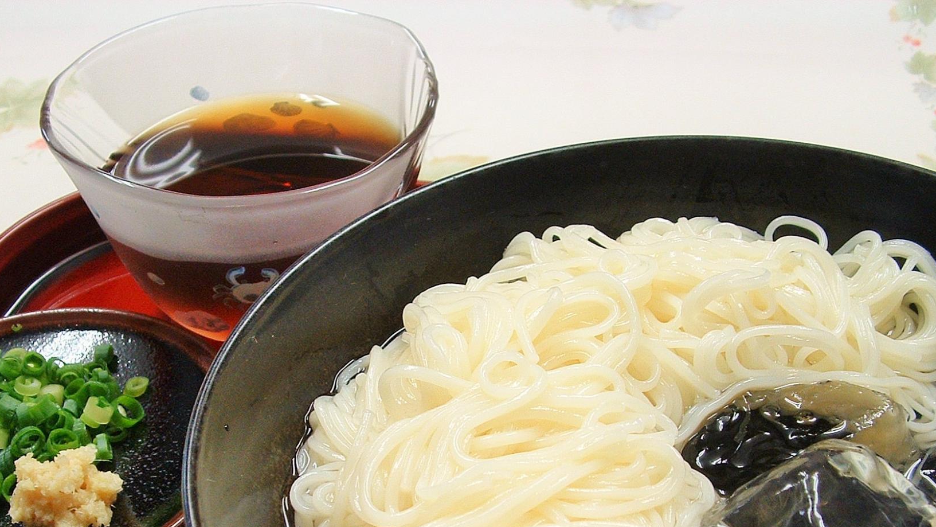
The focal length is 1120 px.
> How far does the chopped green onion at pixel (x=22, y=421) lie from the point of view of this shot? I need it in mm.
The chopped green onion at pixel (x=22, y=421) sits about 247 mm away.
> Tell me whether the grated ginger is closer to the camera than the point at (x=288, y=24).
Yes
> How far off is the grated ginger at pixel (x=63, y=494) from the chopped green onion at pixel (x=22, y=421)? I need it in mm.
~31 mm
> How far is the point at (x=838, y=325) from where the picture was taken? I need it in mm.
Roughly 227 mm from the viewpoint.
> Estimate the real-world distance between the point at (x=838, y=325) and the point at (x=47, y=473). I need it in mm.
Roughly 161 mm in a straight line.
